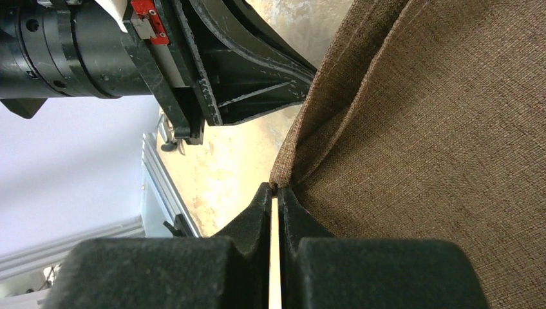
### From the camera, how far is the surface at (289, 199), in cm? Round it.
11 cm

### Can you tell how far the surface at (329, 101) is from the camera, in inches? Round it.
5 in

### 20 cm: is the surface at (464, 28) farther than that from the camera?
no

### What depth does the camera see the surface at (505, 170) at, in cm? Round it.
12 cm

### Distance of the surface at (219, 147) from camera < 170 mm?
no

